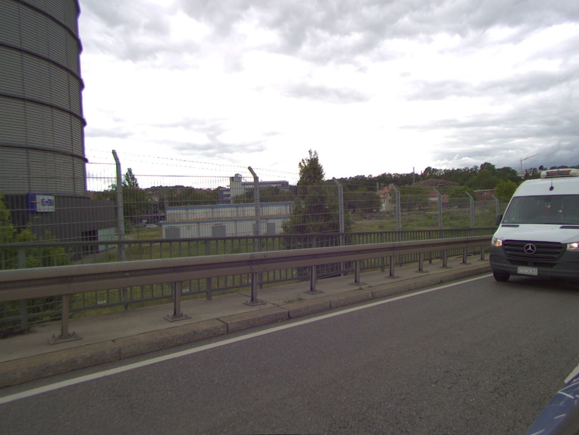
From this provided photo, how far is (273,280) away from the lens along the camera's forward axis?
24.5m

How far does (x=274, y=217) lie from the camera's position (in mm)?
7123

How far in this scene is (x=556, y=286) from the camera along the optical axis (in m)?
8.03

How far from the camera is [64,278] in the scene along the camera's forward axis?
3181cm

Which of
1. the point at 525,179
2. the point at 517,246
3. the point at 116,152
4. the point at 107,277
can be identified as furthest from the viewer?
the point at 107,277

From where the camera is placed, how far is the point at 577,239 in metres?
7.55

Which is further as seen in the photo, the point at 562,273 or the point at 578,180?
the point at 578,180

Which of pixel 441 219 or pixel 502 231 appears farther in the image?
pixel 441 219

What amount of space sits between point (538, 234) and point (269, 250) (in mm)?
5900

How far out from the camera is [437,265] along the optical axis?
10136mm

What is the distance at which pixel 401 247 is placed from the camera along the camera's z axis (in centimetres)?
852

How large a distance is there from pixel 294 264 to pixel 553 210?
7786 mm

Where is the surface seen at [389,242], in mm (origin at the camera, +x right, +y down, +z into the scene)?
(2238, 532, 8087)

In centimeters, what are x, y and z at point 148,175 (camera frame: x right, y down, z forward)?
(-219, -63, 552)

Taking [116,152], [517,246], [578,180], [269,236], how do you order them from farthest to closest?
[578,180], [517,246], [269,236], [116,152]

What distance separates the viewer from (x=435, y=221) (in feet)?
38.0

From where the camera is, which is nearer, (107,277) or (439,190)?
(439,190)

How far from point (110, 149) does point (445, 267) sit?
8431 millimetres

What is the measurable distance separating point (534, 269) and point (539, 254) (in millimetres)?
361

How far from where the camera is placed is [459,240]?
10.6 meters

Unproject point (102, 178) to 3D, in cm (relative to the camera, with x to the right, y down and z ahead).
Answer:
(-266, -54, 504)

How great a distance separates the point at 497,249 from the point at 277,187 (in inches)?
217

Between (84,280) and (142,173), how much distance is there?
31.8 m
